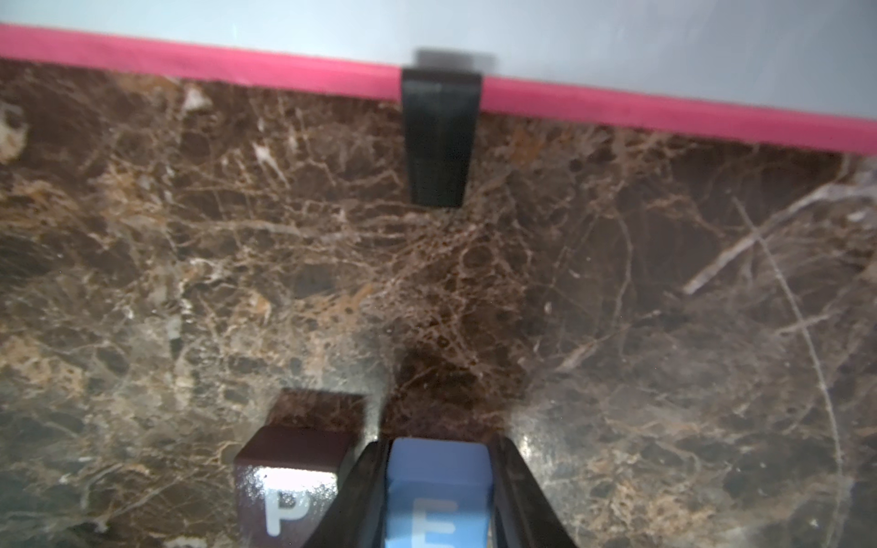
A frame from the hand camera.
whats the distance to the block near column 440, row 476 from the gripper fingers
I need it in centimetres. 1.4 cm in a straight line.
